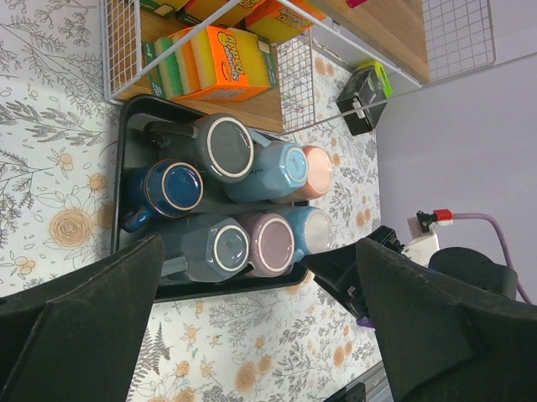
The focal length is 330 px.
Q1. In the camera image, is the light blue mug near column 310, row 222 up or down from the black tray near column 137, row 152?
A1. down

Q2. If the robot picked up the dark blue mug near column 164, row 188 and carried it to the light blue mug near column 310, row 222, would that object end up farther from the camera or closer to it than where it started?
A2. farther

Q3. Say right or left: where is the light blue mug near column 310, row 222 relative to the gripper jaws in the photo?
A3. right

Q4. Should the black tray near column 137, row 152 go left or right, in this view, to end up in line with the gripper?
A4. right

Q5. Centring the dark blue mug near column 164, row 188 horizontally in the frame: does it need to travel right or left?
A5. right

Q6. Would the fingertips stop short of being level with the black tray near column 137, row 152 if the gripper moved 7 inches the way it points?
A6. yes

